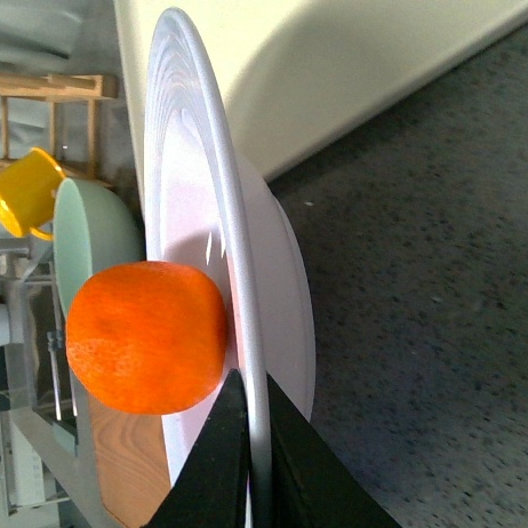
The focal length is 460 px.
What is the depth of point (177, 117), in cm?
19.9
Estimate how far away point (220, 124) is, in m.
0.09
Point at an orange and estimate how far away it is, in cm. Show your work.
Location: (145, 322)
Edges: (66, 338), (225, 338)
Size in pixels = 225 - 66 = 159 px
Actual size: about 5.4 cm
Distance = focal length * actual size / size in pixels = 460 * 5.4 / 159 = 15.6 cm
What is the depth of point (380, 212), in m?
0.17
